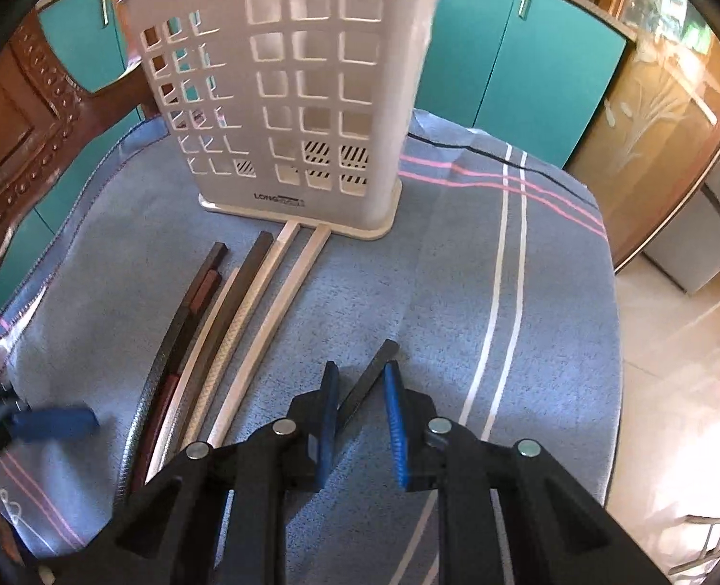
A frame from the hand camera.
What's the camera's distance to pixel (548, 174)? Roughly is fine.
=> 7in.
Work out how far pixel (395, 233) is from pixel (499, 114). Roughly is fine.
=> 43in.
Pixel (247, 82) and pixel (259, 398): which one is nearer to the camera?
=> Pixel (247, 82).
What distance is there between pixel (426, 292) and pixel (407, 73)? Roughly is fine.
=> 4in.
